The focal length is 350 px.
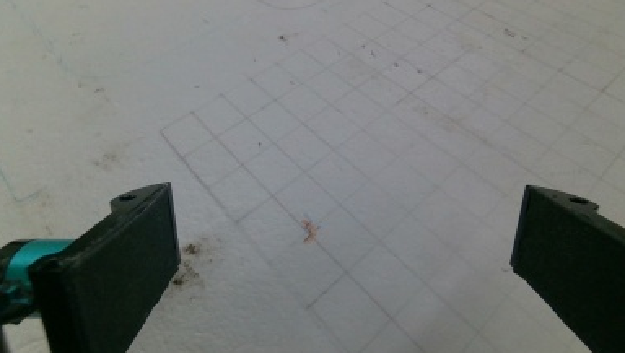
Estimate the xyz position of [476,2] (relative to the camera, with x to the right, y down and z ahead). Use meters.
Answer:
(0.118, -0.125, 0.254)

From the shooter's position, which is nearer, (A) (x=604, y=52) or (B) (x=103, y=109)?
(B) (x=103, y=109)

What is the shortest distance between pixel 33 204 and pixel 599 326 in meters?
0.202

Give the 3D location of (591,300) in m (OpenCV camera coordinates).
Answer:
(0.057, 0.025, 0.072)

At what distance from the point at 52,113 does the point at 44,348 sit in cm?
12.7

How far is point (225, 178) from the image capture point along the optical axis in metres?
0.164

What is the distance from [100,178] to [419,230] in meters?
0.147

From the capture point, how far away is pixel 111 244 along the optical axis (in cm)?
6.6

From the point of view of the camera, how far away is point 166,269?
91 mm

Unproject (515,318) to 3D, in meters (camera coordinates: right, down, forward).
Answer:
(0.072, 0.051, 0.126)

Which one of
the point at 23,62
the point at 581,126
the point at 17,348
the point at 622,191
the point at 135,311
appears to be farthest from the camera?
the point at 23,62

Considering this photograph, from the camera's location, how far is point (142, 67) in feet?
0.693

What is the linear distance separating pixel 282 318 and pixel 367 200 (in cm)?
6.1

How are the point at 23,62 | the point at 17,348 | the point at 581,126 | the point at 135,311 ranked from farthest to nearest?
the point at 23,62
the point at 581,126
the point at 17,348
the point at 135,311

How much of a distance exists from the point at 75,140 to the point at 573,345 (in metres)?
0.231

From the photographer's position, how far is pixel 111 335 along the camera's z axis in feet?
0.212

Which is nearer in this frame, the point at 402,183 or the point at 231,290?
the point at 231,290

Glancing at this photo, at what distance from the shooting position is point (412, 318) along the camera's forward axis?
0.414 ft

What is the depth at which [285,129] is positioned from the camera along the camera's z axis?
18.1 cm

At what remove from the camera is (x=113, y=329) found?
6.6cm

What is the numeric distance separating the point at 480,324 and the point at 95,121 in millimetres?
204

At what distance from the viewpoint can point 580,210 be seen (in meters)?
0.077

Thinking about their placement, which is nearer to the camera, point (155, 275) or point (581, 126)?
point (155, 275)
